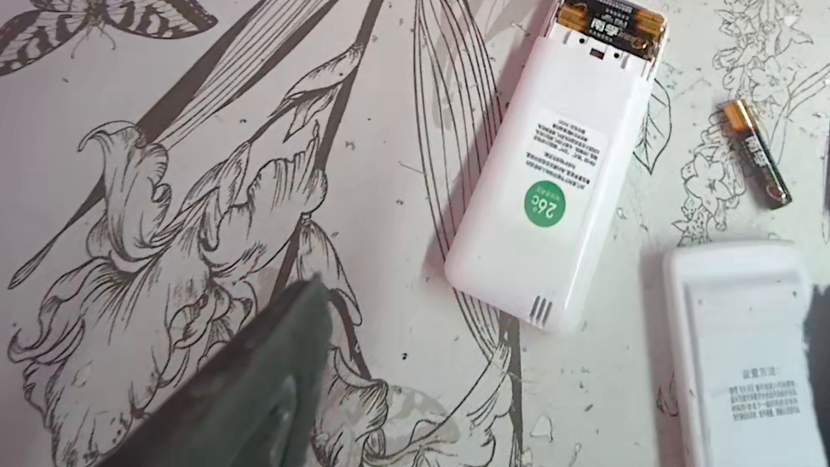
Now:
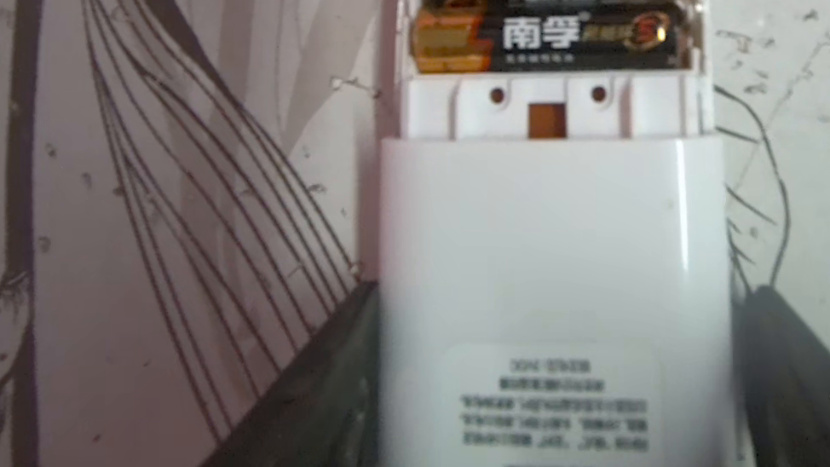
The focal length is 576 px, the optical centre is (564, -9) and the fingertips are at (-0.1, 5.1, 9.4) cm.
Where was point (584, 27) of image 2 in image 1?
[619, 32]
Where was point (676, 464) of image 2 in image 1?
[602, 174]
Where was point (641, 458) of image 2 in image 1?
[591, 167]
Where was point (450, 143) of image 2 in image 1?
[564, 47]
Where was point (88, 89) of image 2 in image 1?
out of view
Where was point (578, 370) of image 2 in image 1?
[580, 132]
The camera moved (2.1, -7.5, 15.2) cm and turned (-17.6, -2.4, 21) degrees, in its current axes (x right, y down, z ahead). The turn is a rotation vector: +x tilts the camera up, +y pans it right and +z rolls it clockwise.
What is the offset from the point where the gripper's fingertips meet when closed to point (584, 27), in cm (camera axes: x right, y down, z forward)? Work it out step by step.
Match in image 1: (619, 32)
Lens distortion: small
With the camera's turn undone = (619, 32) rotated by (17.6, 2.4, -21) degrees = (624, -172)
Disparity in y = -172 - 27 = -199 px
Pixels from centre = -172 - (-9) = -163 px
Depth = (focal length * move down - pixels from centre * move ahead) / disparity = (576 * (-7.5) - (-163) * 15.2) / (-199) = (-4320 - (-2477.6)) / (-199) = -1842.4 / (-199) = 9.3 cm
Right of the camera = (x - centre x) * depth / focal length = (584 - 564) * 9.3 / 576 = 0.3 cm
Down from the camera = (y - centre y) * depth / focal length = (27 - (-9)) * 9.3 / 576 = 0.6 cm
Offset = (right, down, depth) - fingertips = (0.3, 0.6, 9.3) - (-0.1, 5.1, 9.4) = (0.4, -4.5, -0.1) cm
Would closing now pinch that exact spot? no
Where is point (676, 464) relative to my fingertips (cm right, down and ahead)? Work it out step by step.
Match in image 1: (602, 174)
Lens distortion: small
With the camera's turn undone = (602, 174) rotated by (17.6, 2.4, -21) degrees = (653, -33)
Disparity in y = -33 - 464 = -497 px
Pixels from centre = -33 - (-9) = -24 px
Depth = (focal length * move down - pixels from centre * move ahead) / disparity = (576 * (-7.5) - (-24) * 15.2) / (-497) = (-4320 - (-364.8)) / (-497) = -3955.2 / (-497) = 8.0 cm
Right of the camera ~ 1.6 cm
Down from the camera ~ 6.1 cm
Offset = (right, down, depth) - fingertips = (1.6, 6.1, 8.0) - (-0.1, 5.1, 9.4) = (1.7, 1.0, -1.4) cm
Would closing now pinch that exact spot? yes
